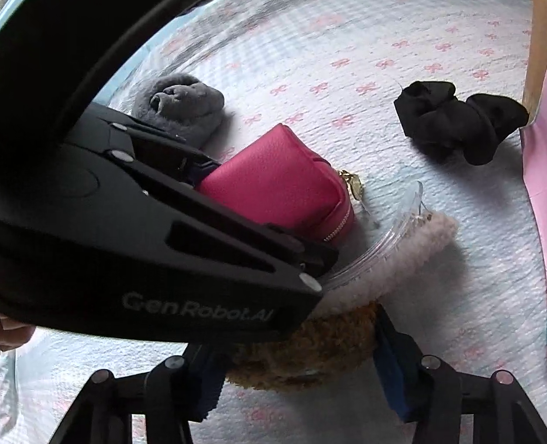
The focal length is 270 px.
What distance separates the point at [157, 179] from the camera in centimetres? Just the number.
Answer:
6.8
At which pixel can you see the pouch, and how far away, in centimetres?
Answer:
[281, 185], 11.9 cm
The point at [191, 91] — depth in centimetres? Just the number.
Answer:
19.7
